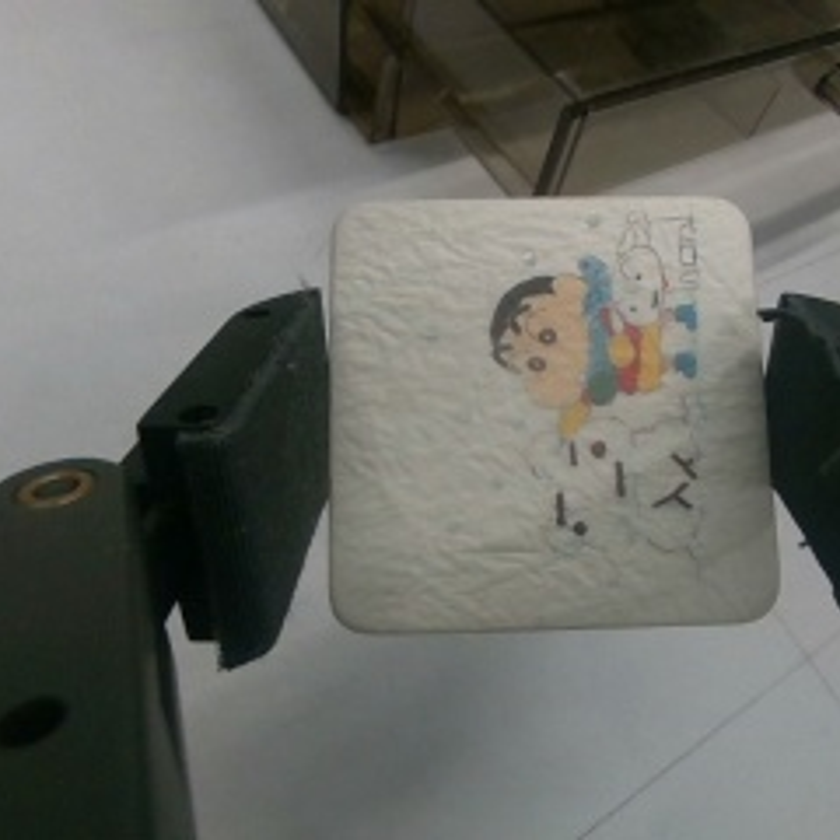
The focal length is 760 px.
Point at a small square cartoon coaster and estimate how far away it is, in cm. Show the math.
Position in the image: (551, 467)
Edges: (335, 418), (762, 409)
Apparent size = √((762 − 335)² + (418 − 409)²) = 427 px
Real size ≈ 5.9 cm
Depth = focal length × real size ÷ apparent size = 760 × 5.9 ÷ 427 = 10.5 cm
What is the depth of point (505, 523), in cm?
10.1
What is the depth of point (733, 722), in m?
0.164
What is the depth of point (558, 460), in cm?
10.3
